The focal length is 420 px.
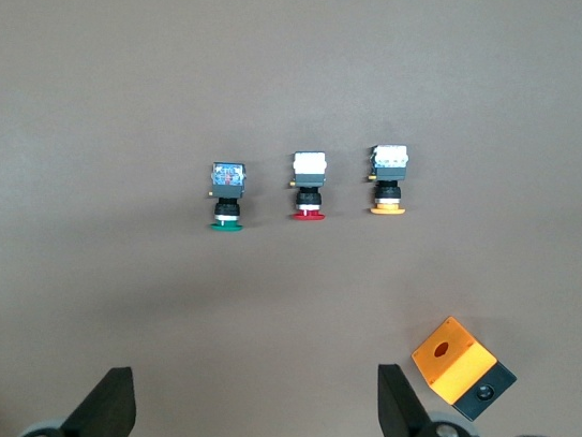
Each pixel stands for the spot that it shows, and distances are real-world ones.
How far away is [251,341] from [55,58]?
410mm

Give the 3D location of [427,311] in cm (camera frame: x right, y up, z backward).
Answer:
(16.9, -11.6, -51.6)

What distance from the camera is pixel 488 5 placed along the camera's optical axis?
46.0 centimetres

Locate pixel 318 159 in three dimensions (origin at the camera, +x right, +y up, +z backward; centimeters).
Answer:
(3.1, 6.5, -46.2)

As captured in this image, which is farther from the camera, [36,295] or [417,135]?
[36,295]

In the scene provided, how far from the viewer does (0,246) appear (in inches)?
19.95

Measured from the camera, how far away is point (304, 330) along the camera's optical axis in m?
0.521

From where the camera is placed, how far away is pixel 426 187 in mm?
493

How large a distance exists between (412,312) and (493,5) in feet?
1.194

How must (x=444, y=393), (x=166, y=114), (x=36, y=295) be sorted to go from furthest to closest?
(x=36, y=295)
(x=166, y=114)
(x=444, y=393)

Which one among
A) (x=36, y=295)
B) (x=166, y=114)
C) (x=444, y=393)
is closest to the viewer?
(x=444, y=393)

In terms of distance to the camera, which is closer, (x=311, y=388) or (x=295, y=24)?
(x=295, y=24)

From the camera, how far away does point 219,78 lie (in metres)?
0.474

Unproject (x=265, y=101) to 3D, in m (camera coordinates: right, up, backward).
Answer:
(-0.030, 0.135, -0.478)

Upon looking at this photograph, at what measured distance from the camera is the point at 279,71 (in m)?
0.473

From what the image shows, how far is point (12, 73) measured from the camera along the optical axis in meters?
0.474

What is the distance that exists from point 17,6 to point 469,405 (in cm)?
67.3

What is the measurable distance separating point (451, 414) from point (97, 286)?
0.485 meters

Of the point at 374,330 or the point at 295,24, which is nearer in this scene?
the point at 295,24

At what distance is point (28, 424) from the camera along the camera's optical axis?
54.3 cm

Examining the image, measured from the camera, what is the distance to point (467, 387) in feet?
1.470

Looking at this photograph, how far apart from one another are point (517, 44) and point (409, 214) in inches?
8.74

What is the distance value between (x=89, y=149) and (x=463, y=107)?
44.0 centimetres
